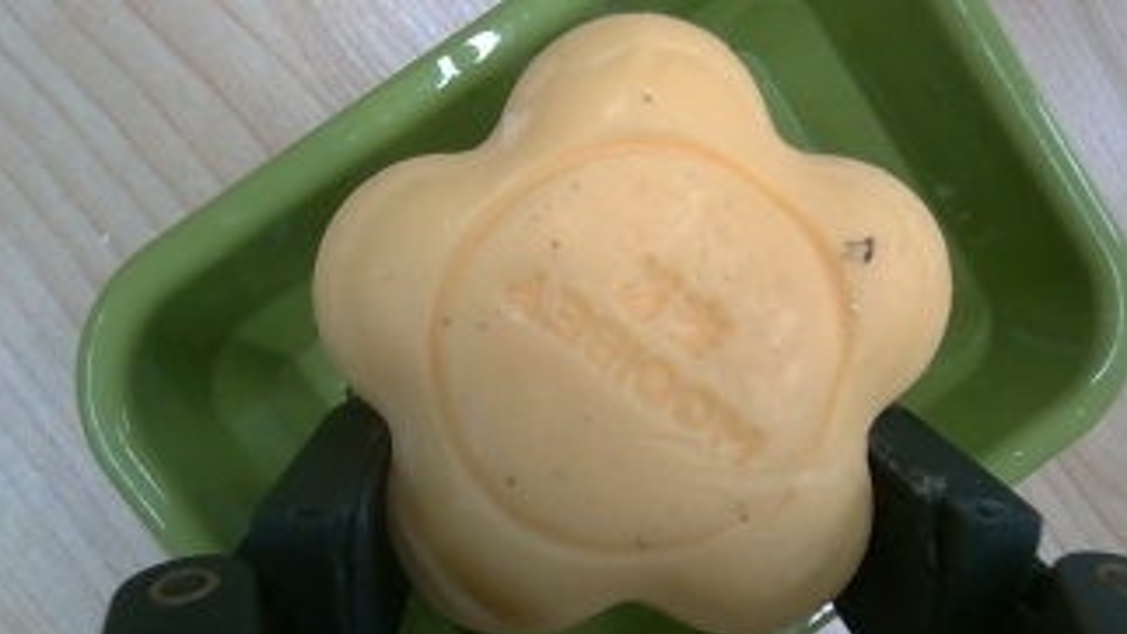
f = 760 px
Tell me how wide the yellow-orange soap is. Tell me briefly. Around 0.061 m across.
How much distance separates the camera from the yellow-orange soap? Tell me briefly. About 0.066 m.
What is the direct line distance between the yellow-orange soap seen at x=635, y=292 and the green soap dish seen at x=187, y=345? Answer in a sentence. I'd say 0.067 m.
